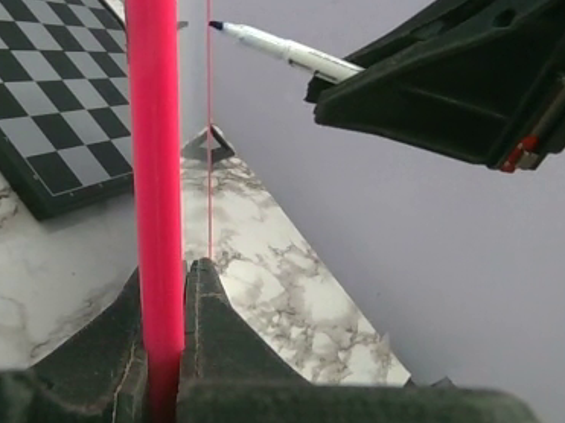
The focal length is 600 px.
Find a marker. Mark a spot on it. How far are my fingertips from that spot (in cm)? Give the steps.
Where the fingertips would meet: at (176, 274), depth ≈ 14.9 cm
Marker: at (331, 69), depth ≈ 24.9 cm
Ahead = object depth - fingertip depth = 24.9 - 14.9 = 10.0 cm
Right of the fingertips ≈ 6.0 cm
Down from the fingertips ≈ -7.3 cm
Distance = √(ahead² + right² + down²) = √(10.0² + 6.0² + (-7.3)²) = 13.8 cm
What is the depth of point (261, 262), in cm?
60.3
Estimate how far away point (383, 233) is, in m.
0.713
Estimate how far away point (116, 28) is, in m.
0.682
